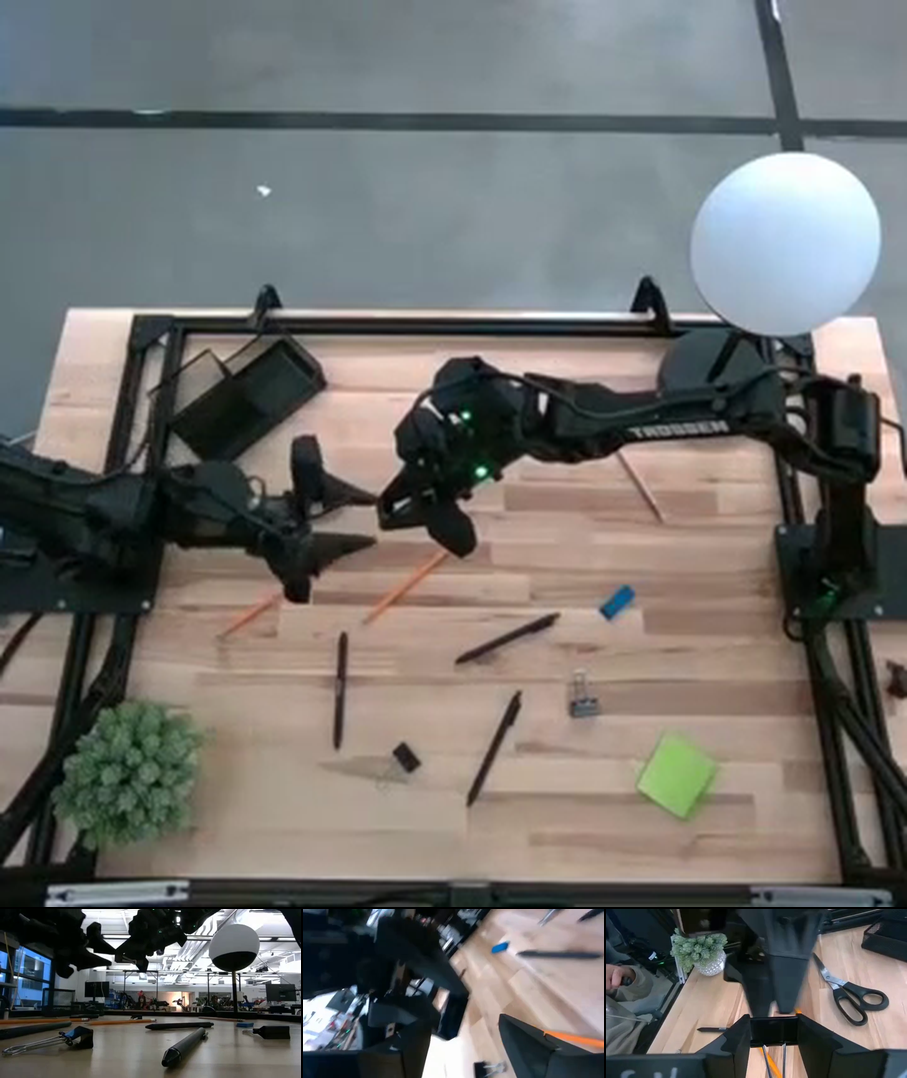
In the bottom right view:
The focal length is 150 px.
(1) In the wrist cam, what up/down offset separates the end effector's pointing axis from the black binder clip at column 773, row 1030?
Solution: down by 0.2 centimeters
(2) How far should you strafe to line up with the black binder clip at column 773, row 1030?
Solution: left by 0.1 centimeters
(3) The black binder clip at column 773, row 1030 is how far from the camera?
Solution: 10.0 centimeters
